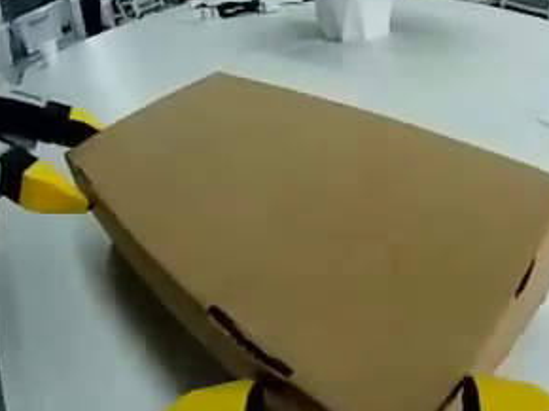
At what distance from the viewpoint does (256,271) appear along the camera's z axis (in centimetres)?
14.3

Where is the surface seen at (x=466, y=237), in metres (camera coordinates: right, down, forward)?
(0.070, 0.012, 0.133)

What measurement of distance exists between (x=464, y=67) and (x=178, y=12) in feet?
3.954

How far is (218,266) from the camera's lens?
149 mm

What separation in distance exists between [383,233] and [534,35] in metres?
0.793

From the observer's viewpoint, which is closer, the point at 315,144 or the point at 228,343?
the point at 228,343

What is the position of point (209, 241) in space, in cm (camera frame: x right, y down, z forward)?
(-2.7, 1.4, 16.1)

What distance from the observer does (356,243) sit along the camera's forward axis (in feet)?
0.471

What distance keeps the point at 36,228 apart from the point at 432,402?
0.419 meters

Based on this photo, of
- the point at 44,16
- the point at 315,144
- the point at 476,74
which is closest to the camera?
the point at 315,144

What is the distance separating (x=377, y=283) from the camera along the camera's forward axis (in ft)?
0.416

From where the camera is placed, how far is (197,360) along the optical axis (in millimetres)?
228

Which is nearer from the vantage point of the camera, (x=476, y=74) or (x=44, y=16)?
(x=476, y=74)

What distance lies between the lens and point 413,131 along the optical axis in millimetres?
197

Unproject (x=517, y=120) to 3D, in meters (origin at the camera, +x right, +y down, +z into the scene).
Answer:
(0.268, -0.098, 0.380)

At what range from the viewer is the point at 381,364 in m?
0.103

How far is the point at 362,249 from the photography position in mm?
140

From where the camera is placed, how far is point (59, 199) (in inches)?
8.83

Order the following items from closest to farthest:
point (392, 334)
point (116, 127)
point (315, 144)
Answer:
point (392, 334)
point (315, 144)
point (116, 127)

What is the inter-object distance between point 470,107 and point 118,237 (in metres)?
0.400

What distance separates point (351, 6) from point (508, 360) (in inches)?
24.73

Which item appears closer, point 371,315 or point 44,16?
point 371,315

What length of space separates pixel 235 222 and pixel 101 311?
6.77 inches
